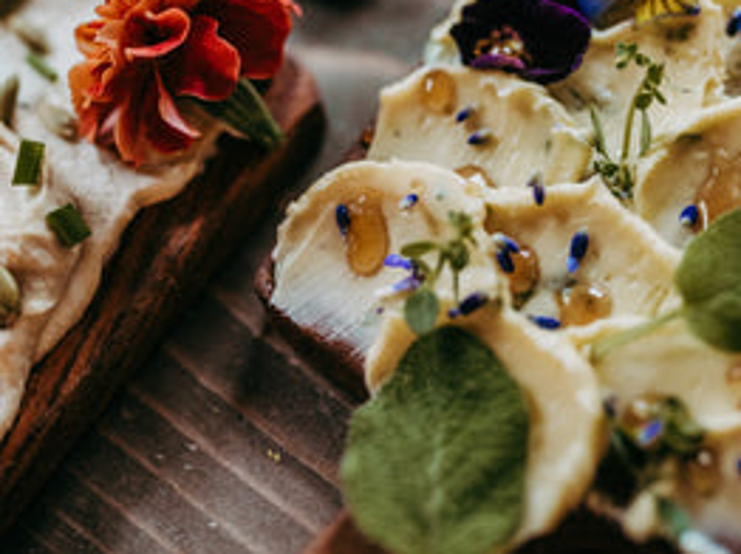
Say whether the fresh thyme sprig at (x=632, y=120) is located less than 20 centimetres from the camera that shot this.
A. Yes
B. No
B. No
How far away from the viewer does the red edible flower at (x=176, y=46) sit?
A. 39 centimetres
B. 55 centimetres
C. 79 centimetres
A. 39 centimetres
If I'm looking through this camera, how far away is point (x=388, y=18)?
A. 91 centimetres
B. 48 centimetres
B. 48 centimetres
